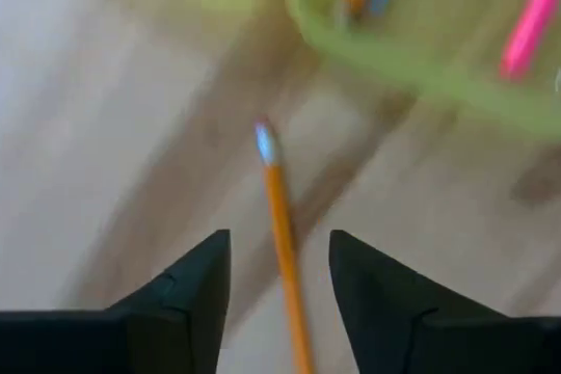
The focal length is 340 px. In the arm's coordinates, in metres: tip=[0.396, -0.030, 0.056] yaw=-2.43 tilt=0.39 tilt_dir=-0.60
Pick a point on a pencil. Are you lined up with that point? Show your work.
Pencil: pixel (275, 187)
Spot straight below the gripper: (286, 233)
Offset right in the picture ~ -0.005 m
Offset up in the picture ~ 0.022 m
Picture right, in the arm's axes = (cos(yaw), sin(yaw)) = (cos(-2.43), sin(-2.43)) = (-0.757, -0.653)
Picture up, in the arm's axes = (-sin(yaw), cos(yaw)) = (0.653, -0.757)
Move = offset right * picture right + offset up * picture up = -0.005 * (-0.757, -0.653) + 0.022 * (0.653, -0.757) = (0.018, -0.013) m
Target = tip + move = (0.396, -0.030) + (0.018, -0.013) = (0.414, -0.043) m
Length of the move = sqrt(0.018**2 + (-0.013)**2) = 0.022 m
Lined up (within 0.02 m)? 0.022 >= 0.02, so no
